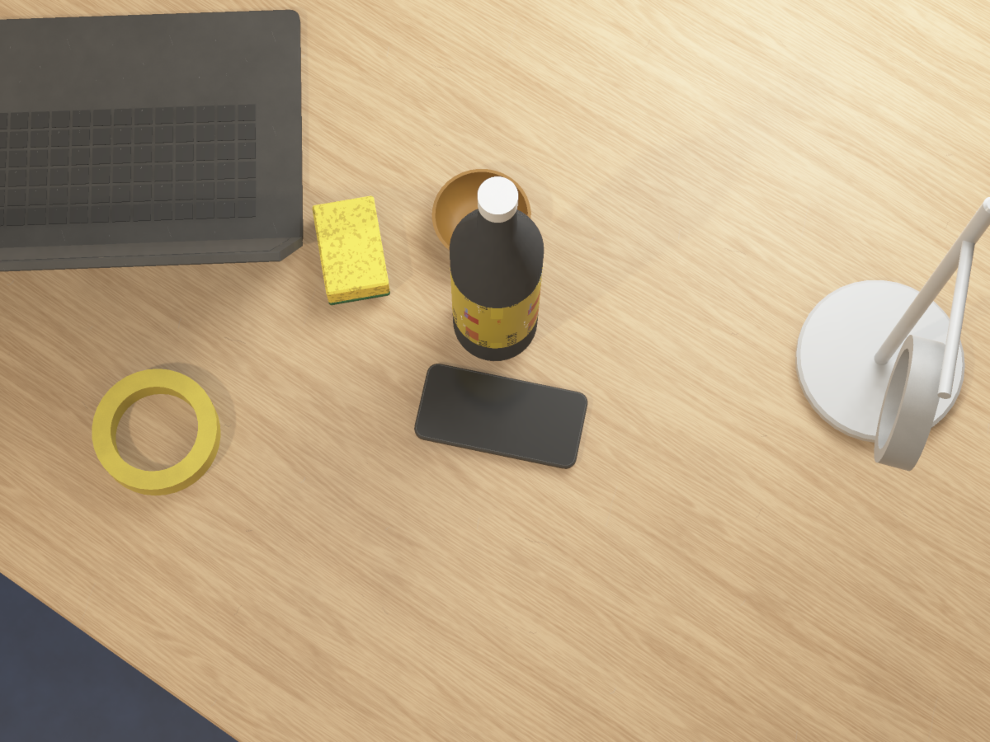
[request] What's the camera's distance to the phone at 501,415? [meters] Number only.
[reply] 1.60
[request] What distance separates the laptop at 150,140 from the camera? [meters] Number only.
[reply] 1.67
[request] Tell me how far it is between the laptop at 150,140 and the bottle at 496,274. [meters] Number only.
[reply] 0.42
[request] What distance is the bottle at 496,274 from the camera at? [meters] Number only.
[reply] 1.43
[request] What's the z-distance of the spot at 879,344 from the camera? [meters] Number only.
[reply] 1.62
